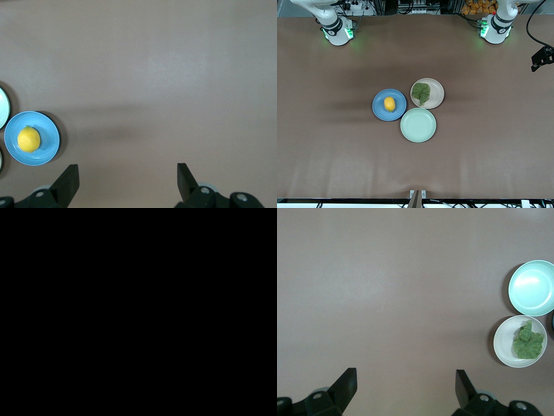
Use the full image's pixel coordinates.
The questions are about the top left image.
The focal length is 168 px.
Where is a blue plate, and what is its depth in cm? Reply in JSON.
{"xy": [48, 130], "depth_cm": 60.2}
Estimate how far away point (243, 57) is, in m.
0.56
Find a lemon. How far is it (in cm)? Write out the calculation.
Position in the image: (29, 140)
Endpoints: (20, 131), (37, 148)
Size in the image = sqrt((37 - 20)^2 + (148 - 131)^2) = 24 px
True size: about 8.0 cm
Depth = focal length * true size / size in the image = 168 * 8.0 / 24 = 56.0 cm
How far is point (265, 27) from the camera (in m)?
0.55
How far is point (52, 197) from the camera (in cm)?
10.1
